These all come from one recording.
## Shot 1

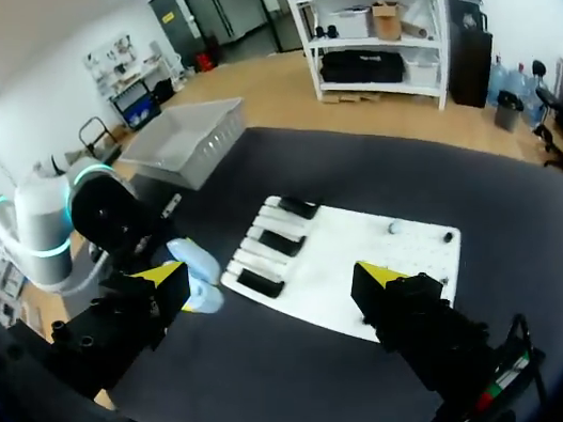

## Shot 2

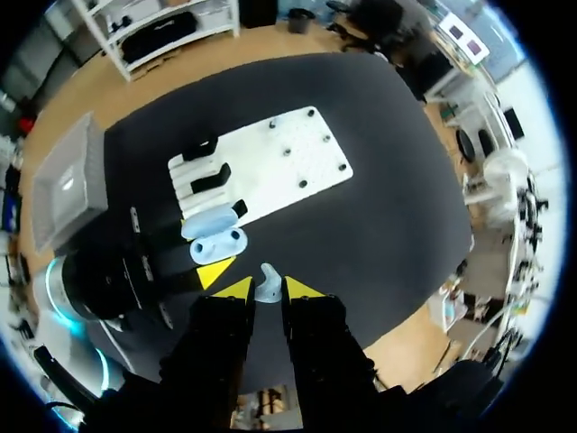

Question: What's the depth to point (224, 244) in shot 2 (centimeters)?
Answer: ~15cm

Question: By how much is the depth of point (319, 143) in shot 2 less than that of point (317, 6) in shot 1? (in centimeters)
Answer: 106cm

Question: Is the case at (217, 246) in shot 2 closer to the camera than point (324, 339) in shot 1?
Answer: Yes

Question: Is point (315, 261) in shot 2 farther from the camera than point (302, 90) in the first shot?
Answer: No

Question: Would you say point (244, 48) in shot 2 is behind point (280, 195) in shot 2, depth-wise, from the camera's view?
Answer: Yes

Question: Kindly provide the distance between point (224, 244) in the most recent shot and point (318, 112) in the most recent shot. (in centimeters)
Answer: ~31cm

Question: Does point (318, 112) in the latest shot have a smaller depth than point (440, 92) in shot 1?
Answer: Yes

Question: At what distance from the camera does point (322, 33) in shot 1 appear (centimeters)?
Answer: ~140cm

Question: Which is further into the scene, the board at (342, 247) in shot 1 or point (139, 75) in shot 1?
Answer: Point (139, 75) in shot 1

